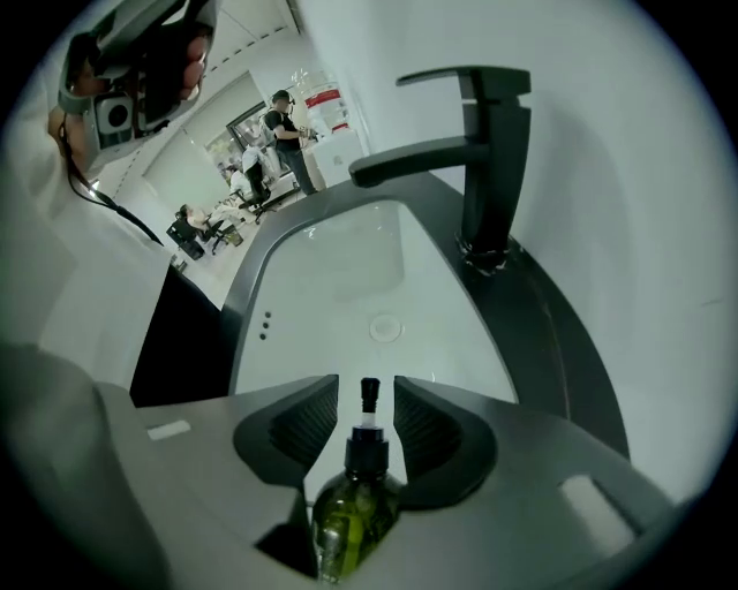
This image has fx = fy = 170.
(1) depth from camera for the spot at (437, 318)
Solution: about 198 millimetres
(2) Estimate the distance between the camera and the spot at (472, 360).
Solution: about 158 millimetres
(3) The spot at (328, 163) and the spot at (437, 318): distance?
Solution: about 1434 millimetres
(4) depth from camera for the spot at (328, 163)
Solution: about 1132 millimetres
